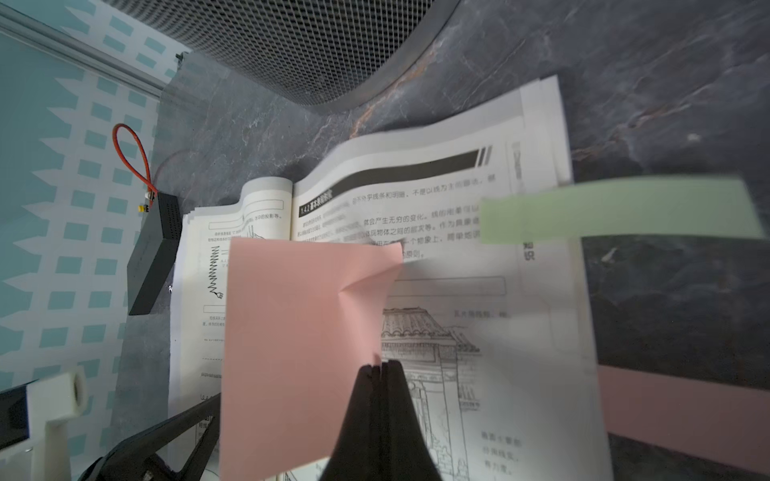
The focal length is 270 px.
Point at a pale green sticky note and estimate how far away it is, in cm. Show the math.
Pixel: (653, 204)
Opposite edges: (621, 179), (622, 234)
Apparent size = sqrt((622 - 621)^2 + (234 - 179)^2) = 55 px
Physical size: about 2.0 cm
Depth = focal length * physical size / apparent size = 270 * 2.0 / 55 = 9.8 cm
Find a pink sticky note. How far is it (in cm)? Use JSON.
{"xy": [699, 418], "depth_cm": 8.8}
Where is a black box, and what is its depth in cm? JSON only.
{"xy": [153, 256], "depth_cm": 38.1}
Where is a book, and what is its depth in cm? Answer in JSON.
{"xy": [487, 329], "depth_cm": 12.3}
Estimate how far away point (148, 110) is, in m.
0.634
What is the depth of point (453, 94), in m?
0.161
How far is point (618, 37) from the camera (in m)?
0.117
